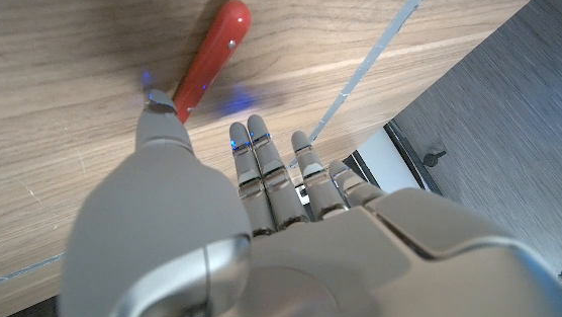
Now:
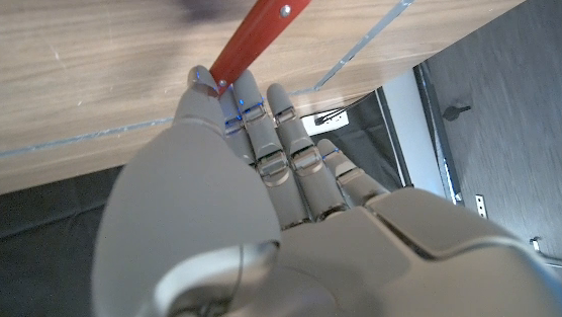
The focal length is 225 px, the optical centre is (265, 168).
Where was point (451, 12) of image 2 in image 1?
[388, 91]
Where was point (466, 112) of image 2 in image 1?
[443, 157]
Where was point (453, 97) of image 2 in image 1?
[427, 146]
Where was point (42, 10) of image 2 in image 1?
[17, 163]
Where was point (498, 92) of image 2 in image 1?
[464, 135]
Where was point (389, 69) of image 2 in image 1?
[357, 137]
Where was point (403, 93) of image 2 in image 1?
[381, 149]
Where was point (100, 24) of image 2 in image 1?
[72, 162]
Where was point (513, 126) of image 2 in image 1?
[490, 162]
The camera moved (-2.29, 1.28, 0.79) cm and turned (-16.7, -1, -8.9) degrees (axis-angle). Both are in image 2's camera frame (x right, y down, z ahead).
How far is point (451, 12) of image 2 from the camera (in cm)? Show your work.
Match in image 1: (388, 91)
Lens distortion: small, but non-square pixels can throw off triangulation
Depth ≈ 26.6 cm
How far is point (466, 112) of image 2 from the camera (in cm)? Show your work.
Match in image 1: (443, 157)
Lens distortion: small
With the camera's turn undone = (443, 157) rotated by (16.7, 1, 8.9) degrees = (462, 119)
Disparity in y = 119 − 112 = 7 px, too small to triangulate
Depth ≈ 135.0 cm
